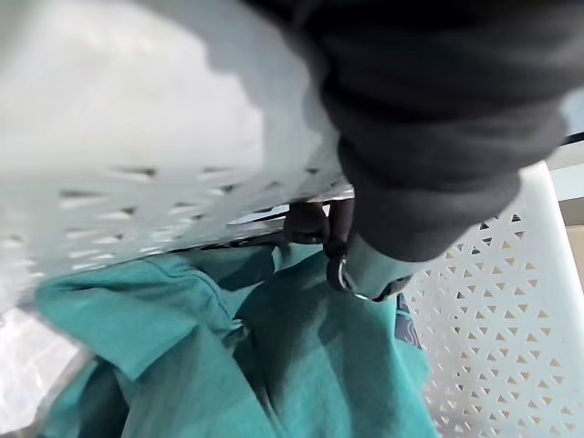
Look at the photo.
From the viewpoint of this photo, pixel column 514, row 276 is 176 mm away.
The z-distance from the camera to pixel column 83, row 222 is 80 mm.
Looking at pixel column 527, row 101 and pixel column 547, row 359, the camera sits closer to pixel column 527, row 101.
